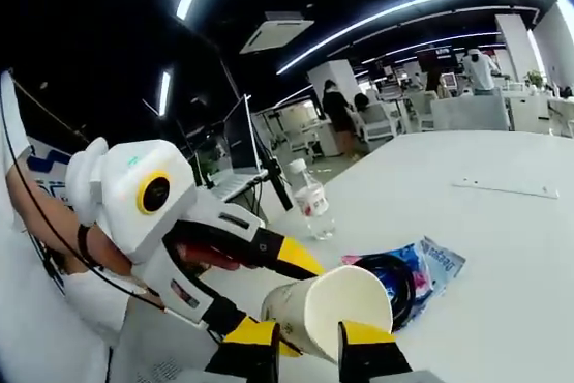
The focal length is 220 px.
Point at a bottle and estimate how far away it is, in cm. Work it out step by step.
Position in the image: (307, 189)
Edge pixels: (294, 160), (329, 236)
Size in pixels = √((329 − 294)² + (236 − 160)²) = 84 px
True size ≈ 17.3 cm
Distance = focal length × true size ÷ size in pixels = 220 × 17.3 ÷ 84 = 45.3 cm
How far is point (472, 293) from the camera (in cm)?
21.1
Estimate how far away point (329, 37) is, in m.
3.00
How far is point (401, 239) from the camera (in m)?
0.37
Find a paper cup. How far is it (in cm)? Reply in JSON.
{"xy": [309, 307], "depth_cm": 10.4}
